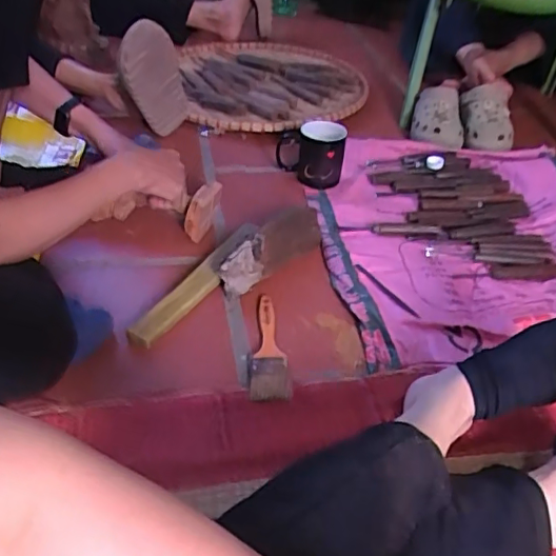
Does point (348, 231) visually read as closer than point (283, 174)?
Yes

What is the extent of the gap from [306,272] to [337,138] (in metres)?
0.280

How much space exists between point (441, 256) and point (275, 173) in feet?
1.091

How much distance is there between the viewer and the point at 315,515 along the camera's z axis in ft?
1.353

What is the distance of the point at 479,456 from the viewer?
635 millimetres

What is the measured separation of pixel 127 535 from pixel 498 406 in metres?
0.444

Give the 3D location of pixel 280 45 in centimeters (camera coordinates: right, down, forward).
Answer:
(0.6, -54.8, 139.8)

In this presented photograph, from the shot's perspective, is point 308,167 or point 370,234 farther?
point 308,167

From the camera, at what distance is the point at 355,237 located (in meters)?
0.921

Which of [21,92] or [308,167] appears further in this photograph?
[308,167]

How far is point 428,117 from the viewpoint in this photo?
1.138 meters

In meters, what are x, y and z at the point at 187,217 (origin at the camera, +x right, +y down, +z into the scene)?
(-0.130, -0.087, 0.856)

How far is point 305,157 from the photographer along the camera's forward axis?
3.307ft

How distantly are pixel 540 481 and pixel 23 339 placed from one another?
1.723ft

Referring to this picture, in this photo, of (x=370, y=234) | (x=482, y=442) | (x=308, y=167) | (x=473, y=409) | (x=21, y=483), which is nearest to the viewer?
(x=21, y=483)

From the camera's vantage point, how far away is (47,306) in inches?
23.93

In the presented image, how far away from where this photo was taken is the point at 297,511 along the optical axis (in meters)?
0.414

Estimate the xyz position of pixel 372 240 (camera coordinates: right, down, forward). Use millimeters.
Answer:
(145, -58, 913)

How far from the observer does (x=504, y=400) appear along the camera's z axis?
0.599 meters

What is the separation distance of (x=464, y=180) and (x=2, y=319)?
796mm

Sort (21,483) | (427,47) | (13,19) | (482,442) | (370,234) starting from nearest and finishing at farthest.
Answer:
(21,483), (482,442), (13,19), (370,234), (427,47)

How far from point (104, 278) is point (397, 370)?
425mm

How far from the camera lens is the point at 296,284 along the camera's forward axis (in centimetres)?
83.8
